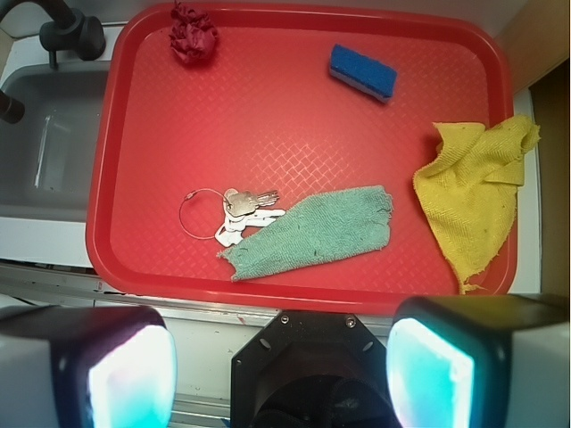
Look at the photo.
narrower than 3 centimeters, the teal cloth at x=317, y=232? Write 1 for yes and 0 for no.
0
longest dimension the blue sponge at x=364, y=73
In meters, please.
I'd guess 0.070 meters.
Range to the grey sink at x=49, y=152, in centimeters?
It's 30.8 centimeters away.
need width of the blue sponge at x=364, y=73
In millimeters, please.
Just about 33 millimeters.
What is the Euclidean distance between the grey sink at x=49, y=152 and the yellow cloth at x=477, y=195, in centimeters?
Looks like 44.2 centimeters.
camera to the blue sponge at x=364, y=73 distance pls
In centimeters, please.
28.4 centimeters.
